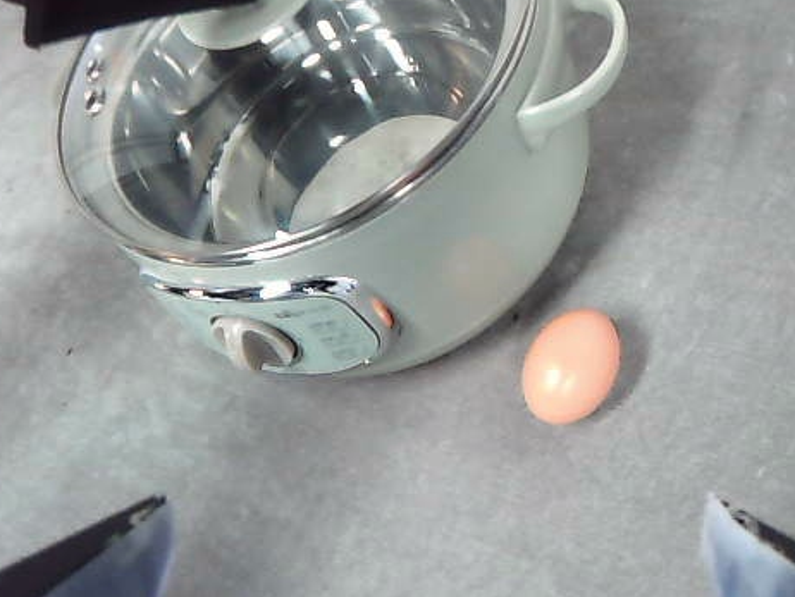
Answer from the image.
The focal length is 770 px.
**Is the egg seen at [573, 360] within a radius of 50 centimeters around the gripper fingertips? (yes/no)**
yes

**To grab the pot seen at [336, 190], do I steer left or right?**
left

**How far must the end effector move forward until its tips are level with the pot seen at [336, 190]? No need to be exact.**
~35 centimeters

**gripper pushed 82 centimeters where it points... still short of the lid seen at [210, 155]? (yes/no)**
no

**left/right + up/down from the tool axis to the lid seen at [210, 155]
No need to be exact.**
left 14 centimeters, up 2 centimeters

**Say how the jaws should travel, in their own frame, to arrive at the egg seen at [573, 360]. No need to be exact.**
right 6 centimeters, down 5 centimeters, forward 22 centimeters

